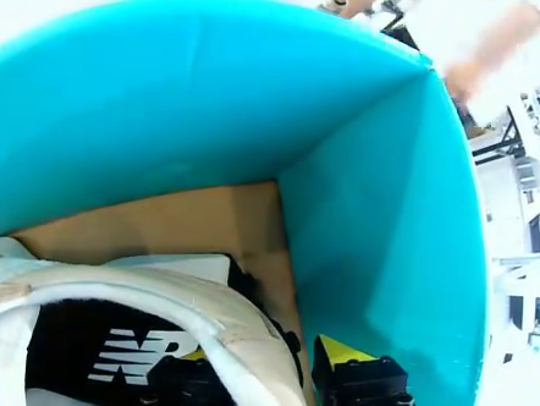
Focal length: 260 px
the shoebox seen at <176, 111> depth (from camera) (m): 0.073
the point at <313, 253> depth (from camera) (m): 0.147
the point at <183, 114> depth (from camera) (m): 0.076
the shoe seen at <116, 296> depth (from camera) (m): 0.064
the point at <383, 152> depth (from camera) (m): 0.088
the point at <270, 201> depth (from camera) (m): 0.179
